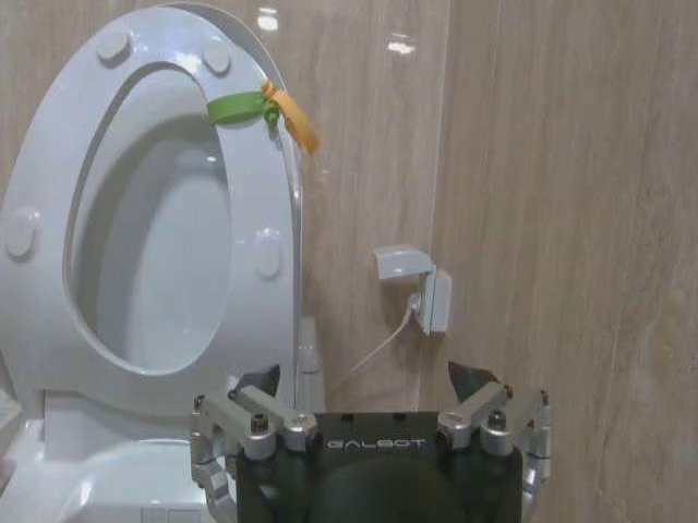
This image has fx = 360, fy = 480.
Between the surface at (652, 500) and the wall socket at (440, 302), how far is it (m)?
0.45 m
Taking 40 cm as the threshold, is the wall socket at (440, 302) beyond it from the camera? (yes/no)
Yes
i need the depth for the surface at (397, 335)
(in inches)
35 in
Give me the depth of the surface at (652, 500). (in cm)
30 cm
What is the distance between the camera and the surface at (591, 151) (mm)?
382 mm
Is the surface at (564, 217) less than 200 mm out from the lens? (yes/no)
No
